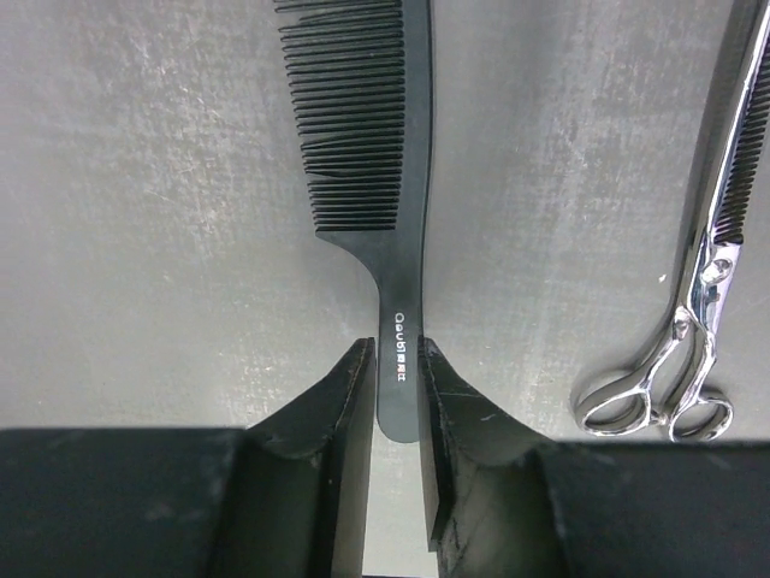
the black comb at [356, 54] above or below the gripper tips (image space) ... above
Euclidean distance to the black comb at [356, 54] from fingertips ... 8.5 cm
